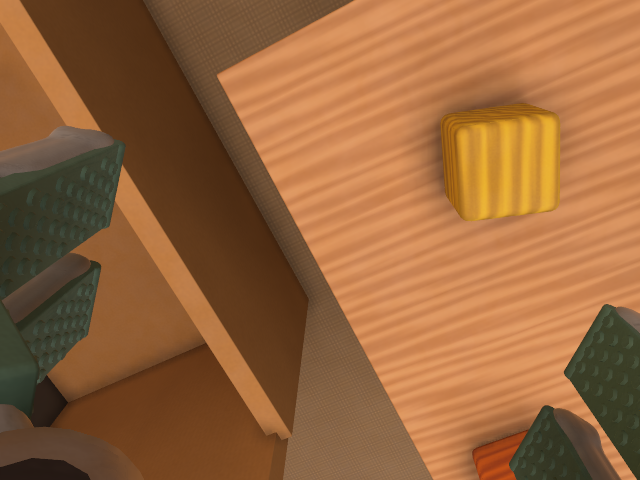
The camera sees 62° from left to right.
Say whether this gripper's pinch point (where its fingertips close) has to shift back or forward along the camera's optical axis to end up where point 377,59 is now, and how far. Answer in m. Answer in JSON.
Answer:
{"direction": "forward", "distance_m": 0.340}

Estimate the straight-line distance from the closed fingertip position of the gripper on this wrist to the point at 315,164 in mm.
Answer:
385

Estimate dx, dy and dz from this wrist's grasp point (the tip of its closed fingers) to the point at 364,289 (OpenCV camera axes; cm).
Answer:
(4.2, 3.2, 41.7)

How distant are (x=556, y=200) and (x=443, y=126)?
0.111 metres

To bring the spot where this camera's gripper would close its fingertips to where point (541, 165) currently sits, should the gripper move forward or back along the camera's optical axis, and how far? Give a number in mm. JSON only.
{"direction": "forward", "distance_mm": 287}

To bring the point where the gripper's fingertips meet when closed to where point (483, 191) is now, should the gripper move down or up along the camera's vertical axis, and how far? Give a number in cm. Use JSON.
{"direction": "up", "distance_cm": 5.7}

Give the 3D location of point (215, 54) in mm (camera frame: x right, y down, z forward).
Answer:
(-230, -408, 1175)

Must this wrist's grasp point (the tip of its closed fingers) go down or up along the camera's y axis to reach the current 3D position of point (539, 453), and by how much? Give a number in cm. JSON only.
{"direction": "down", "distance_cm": 3.2}

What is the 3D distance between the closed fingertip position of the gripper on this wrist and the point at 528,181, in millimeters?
339

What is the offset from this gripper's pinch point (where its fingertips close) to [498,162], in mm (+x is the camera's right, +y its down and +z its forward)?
(135, -79, 287)

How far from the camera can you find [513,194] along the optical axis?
1.389 feet

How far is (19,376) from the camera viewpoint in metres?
0.047

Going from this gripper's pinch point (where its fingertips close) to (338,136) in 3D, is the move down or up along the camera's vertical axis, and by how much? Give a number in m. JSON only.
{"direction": "up", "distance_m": 0.114}

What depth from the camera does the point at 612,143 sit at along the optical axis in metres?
0.485

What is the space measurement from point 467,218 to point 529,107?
10.6 cm

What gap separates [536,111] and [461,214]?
98mm

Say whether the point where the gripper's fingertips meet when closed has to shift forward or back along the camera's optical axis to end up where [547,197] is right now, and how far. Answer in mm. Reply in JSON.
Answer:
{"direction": "forward", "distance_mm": 295}

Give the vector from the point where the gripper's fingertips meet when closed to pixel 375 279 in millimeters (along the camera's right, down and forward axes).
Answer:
(52, 21, 413)

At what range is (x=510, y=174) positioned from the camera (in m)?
0.418

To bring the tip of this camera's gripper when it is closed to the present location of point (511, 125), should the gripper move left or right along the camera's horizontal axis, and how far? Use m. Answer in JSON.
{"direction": "right", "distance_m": 0.142}
